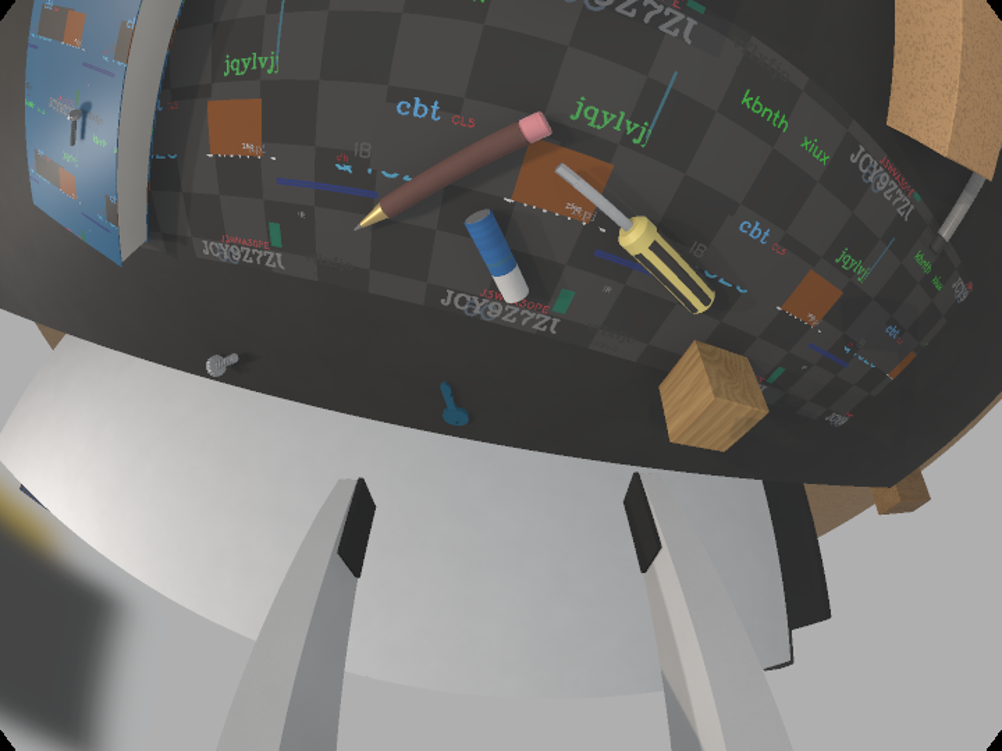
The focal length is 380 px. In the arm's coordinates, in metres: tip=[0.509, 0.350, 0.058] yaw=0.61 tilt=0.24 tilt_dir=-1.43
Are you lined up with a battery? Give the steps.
Battery: at (497, 255)
Where the gripper would land: (519, 289)
Gap right in the picture ≈ -0.010 m
Gap up in the picture ≈ 0.029 m
Picture right, in the arm's axes = (cos(yaw), sin(yaw)) = (cos(0.61), sin(0.61)) = (0.820, 0.573)
Picture up, in the arm's axes = (-sin(yaw), cos(yaw)) = (-0.573, 0.820)
Move = gap right × picture right + gap up × picture up = -0.010 × (0.820, 0.573) + 0.029 × (-0.573, 0.820) = (-0.025, 0.018) m
Goal = tip + move = (0.509, 0.350) + (-0.025, 0.018) = (0.484, 0.368) m
Length of the move = √((-0.025)² + 0.018²) = 0.031 m
Lined up (within 0.02 m)? 0.031 ≥ 0.02, so no
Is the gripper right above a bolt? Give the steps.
Bolt: at (219, 363)
Where the gripper would land: (519, 289)
Gap right in the picture ≈ -0.258 m
Gap up in the picture ≈ -0.066 m
Picture right, in the arm's axes = (cos(yaw), sin(yaw)) = (cos(0.61), sin(0.61)) = (0.820, 0.573)
Picture up, in the arm's axes = (-sin(yaw), cos(yaw)) = (-0.573, 0.820)
Move = gap right × picture right + gap up × picture up = -0.258 × (0.820, 0.573) + (-0.066) × (-0.573, 0.820) = (-0.174, -0.202) m
Goal = tip + move = (0.509, 0.350) + (-0.174, -0.202) = (0.335, 0.148) m
Length of the move = √((-0.174)² + (-0.202)²) = 0.267 m
Lined up (within 0.02 m)? 0.267 ≥ 0.02, so no
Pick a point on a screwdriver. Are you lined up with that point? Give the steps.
Screwdriver: at (651, 251)
Where the gripper would land: (519, 289)
Gap right in the picture ≈ 0.062 m
Gap up in the picture ≈ 0.041 m
Picture right, in the arm's axes = (cos(yaw), sin(yaw)) = (cos(0.61), sin(0.61)) = (0.820, 0.573)
Picture up, in the arm's axes = (-sin(yaw), cos(yaw)) = (-0.573, 0.820)
Move = gap right × picture right + gap up × picture up = 0.062 × (0.820, 0.573) + 0.041 × (-0.573, 0.820) = (0.027, 0.069) m
Goal = tip + move = (0.509, 0.350) + (0.027, 0.069) = (0.536, 0.419) m
Length of the move = √(0.027² + 0.069²) = 0.074 m
Lined up (within 0.02 m)? 0.074 ≥ 0.02, so no
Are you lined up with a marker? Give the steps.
Marker: at (459, 166)
Where the gripper would land: (519, 289)
Gap right in the picture ≈ -0.025 m
Gap up in the picture ≈ 0.074 m
Picture right, in the arm's axes = (cos(yaw), sin(yaw)) = (cos(0.61), sin(0.61)) = (0.820, 0.573)
Picture up, in the arm's axes = (-sin(yaw), cos(yaw)) = (-0.573, 0.820)
Move = gap right × picture right + gap up × picture up = -0.025 × (0.820, 0.573) + 0.074 × (-0.573, 0.820) = (-0.063, 0.046) m
Goal = tip + move = (0.509, 0.350) + (-0.063, 0.046) = (0.446, 0.396) m
Length of the move = √((-0.063)² + 0.046²) = 0.078 m
Lined up (within 0.02 m)? 0.078 ≥ 0.02, so no
